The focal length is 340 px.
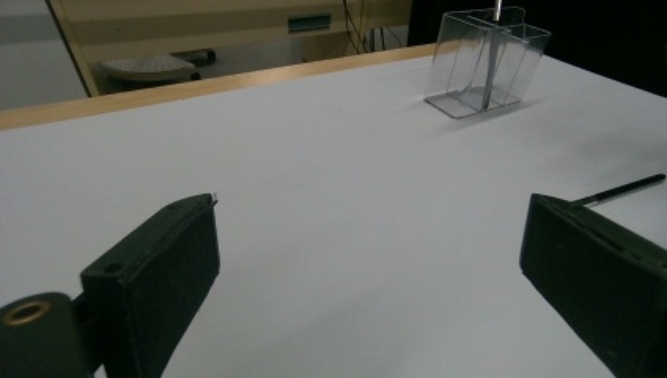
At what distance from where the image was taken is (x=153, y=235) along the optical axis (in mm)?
68

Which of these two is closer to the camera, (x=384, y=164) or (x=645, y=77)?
(x=384, y=164)

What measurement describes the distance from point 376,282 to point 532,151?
0.797 ft

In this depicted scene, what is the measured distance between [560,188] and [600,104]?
239 millimetres

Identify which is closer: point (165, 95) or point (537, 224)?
point (537, 224)

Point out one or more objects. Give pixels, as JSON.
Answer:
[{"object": "clear divided holder", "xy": [483, 63]}]

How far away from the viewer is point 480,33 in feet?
1.10

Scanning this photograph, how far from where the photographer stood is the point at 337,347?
18.3cm

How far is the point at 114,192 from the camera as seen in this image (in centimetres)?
26.5

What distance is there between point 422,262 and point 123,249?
200 millimetres

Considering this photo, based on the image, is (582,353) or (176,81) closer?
(582,353)

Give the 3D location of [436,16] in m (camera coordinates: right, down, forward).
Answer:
(0.441, -0.724, 1.431)

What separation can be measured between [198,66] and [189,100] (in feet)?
5.96

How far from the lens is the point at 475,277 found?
22.4 cm

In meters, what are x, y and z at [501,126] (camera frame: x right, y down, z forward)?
(0.193, -0.070, 0.388)

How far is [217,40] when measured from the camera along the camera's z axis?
1380mm

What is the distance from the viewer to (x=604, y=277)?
0.07m

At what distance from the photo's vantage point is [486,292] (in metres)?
0.21
